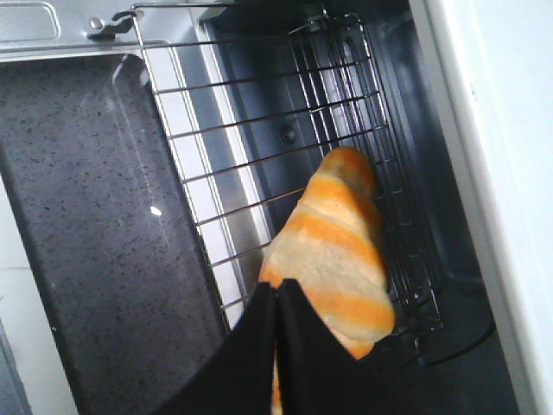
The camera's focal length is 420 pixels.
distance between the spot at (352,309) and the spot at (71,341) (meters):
0.159
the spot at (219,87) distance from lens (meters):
0.278
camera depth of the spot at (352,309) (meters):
0.208
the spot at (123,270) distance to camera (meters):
0.264
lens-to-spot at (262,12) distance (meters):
0.281
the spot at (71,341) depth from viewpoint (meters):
0.241
